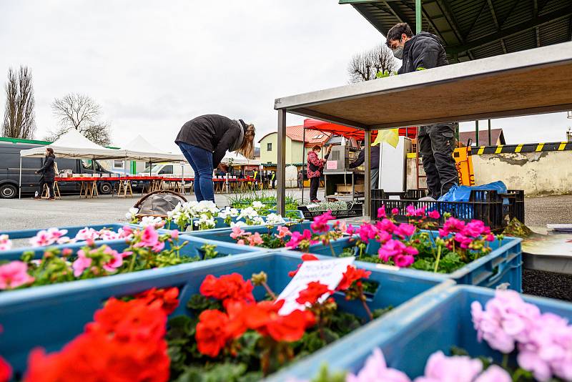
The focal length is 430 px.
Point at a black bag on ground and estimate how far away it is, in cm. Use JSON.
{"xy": [159, 203], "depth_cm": 298.7}
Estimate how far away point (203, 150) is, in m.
3.62
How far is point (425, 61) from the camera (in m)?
2.85
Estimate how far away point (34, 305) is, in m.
0.91
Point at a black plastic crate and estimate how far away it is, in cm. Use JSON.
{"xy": [457, 209], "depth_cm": 203.6}
